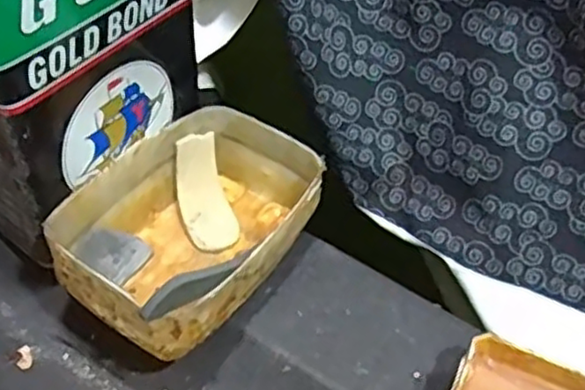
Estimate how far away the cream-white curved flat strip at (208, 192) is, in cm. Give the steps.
Edges: (187, 135), (219, 250)
True size ≈ 9.2 cm
Apparent size = √((219 - 187)² + (250 - 135)²) = 119 px
Focal length ≈ 710 px
Distance from the camera = focal length × true size / apparent size = 710 × 9.2 / 119 = 54.9 cm
